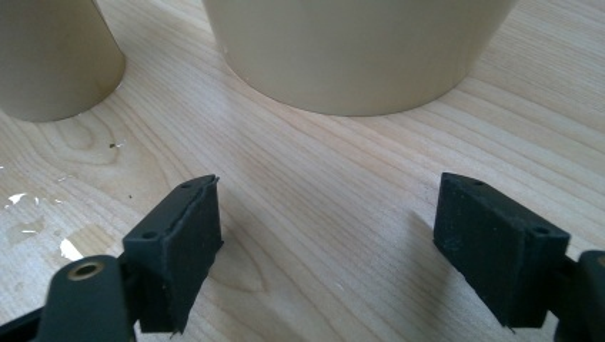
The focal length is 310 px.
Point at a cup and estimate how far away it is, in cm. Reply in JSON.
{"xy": [346, 57], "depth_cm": 10.4}
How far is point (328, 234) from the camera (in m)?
0.107
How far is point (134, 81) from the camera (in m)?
0.141
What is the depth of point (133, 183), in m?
0.116
